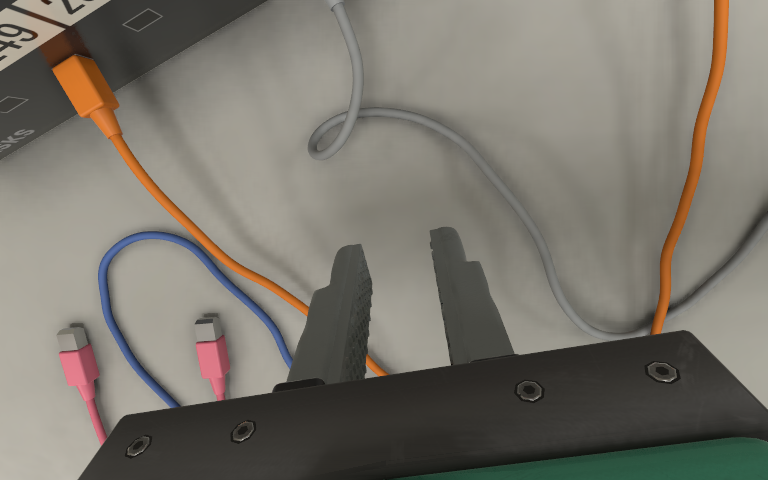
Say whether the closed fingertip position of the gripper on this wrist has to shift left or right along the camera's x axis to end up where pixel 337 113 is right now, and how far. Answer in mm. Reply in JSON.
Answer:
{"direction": "left", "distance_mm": 32}

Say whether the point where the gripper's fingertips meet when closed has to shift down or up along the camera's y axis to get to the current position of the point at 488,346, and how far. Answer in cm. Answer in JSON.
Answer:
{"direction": "down", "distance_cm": 1.8}

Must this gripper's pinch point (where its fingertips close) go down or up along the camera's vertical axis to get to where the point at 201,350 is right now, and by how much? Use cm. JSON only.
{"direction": "down", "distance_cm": 6.0}

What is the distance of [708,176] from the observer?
0.216m

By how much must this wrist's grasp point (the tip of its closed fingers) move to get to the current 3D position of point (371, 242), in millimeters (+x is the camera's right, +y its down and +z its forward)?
(-14, -6, 74)

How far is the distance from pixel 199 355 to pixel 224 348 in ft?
0.048

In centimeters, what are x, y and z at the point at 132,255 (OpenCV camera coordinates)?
(-15.6, 1.0, 25.2)

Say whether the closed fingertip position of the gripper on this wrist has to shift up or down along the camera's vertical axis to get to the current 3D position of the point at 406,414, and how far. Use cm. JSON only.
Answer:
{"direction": "down", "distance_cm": 2.2}

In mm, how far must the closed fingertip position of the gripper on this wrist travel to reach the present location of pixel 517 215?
96

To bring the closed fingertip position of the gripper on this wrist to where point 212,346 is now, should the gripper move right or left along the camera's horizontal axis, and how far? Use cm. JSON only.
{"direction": "left", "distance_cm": 11.0}

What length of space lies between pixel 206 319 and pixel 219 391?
47 mm

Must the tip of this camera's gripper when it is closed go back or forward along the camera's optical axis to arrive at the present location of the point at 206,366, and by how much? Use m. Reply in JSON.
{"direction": "forward", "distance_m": 0.085}

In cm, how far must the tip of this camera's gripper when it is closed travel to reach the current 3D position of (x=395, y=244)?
7.3

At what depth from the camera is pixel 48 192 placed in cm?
24.8

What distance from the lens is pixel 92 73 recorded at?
0.185 meters

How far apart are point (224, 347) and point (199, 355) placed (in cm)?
1.5

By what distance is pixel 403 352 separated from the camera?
9.89 inches

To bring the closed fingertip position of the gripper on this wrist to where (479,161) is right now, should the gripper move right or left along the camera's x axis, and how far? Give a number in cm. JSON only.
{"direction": "right", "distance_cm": 4.2}

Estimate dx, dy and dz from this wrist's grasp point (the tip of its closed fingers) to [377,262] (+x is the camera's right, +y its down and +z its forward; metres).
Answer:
(-0.010, 0.006, 0.076)

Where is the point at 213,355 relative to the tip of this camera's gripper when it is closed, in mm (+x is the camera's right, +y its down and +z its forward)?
(-110, 63, 84)
